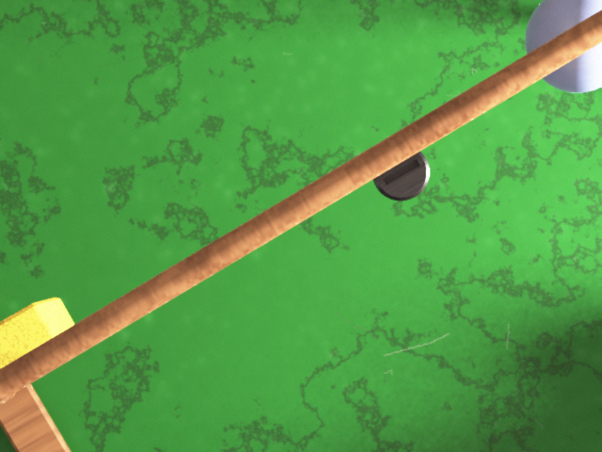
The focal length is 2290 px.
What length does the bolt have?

0.1 ft

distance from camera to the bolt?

4.0 ft

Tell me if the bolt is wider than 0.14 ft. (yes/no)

No

